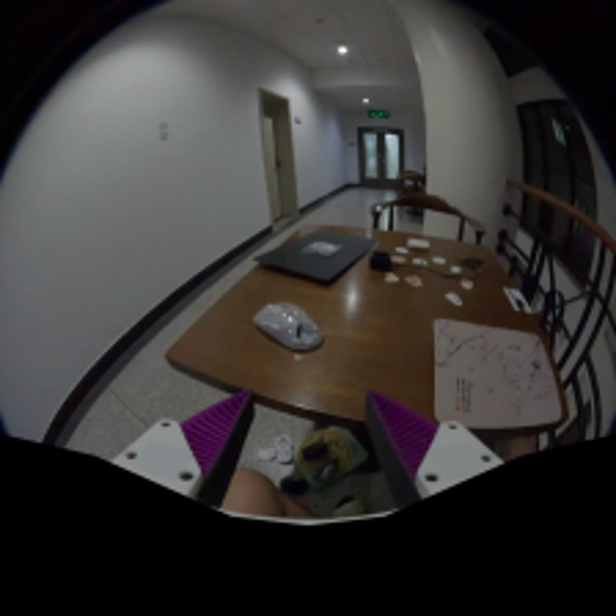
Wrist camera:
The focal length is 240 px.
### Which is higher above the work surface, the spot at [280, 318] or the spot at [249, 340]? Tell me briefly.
The spot at [280, 318] is higher.

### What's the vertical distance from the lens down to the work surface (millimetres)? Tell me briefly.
The camera is at 265 millimeters.

